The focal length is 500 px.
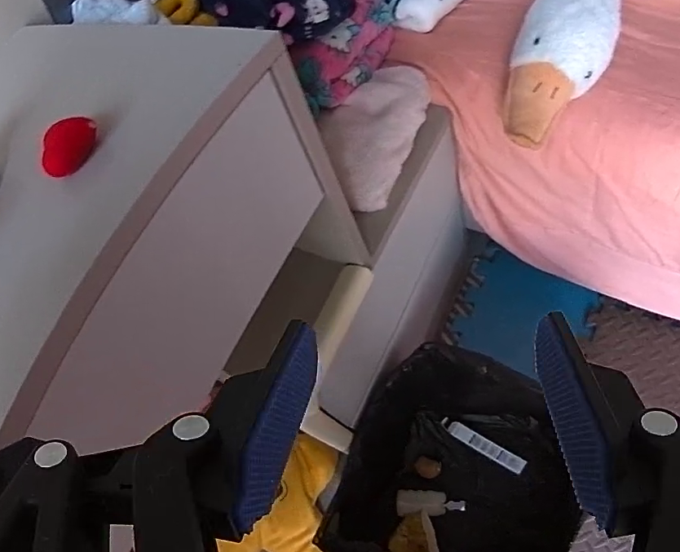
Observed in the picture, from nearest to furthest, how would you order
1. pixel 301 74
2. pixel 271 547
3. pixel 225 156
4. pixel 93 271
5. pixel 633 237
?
pixel 93 271
pixel 225 156
pixel 301 74
pixel 633 237
pixel 271 547

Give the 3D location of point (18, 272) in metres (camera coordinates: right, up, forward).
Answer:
(-0.212, -0.006, 0.279)

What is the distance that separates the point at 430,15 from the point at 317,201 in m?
0.42

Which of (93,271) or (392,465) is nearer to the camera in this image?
(93,271)

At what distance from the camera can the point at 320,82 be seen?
616mm

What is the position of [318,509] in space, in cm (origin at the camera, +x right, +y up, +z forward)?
(-5.6, -44.9, 89.2)

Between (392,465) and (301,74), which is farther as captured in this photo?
(392,465)

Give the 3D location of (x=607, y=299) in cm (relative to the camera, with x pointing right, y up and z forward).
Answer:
(52.6, -6.0, 89.5)

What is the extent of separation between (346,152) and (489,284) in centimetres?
51.0

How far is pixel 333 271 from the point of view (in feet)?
1.96

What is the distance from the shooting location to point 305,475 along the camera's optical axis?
0.88 meters

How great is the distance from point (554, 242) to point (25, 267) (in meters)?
0.76

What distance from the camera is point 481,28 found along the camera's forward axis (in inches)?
26.39

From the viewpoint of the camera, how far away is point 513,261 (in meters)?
1.00

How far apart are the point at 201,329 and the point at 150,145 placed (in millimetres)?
140

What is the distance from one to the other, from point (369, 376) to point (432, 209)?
264mm

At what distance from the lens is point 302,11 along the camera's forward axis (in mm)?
550

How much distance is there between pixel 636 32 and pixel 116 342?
77.7cm

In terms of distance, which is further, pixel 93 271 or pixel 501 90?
pixel 501 90

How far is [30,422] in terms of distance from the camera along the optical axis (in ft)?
0.80

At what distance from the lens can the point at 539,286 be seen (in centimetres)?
96.1

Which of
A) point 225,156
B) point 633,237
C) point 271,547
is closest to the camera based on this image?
point 225,156

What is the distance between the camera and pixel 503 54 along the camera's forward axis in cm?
63.3
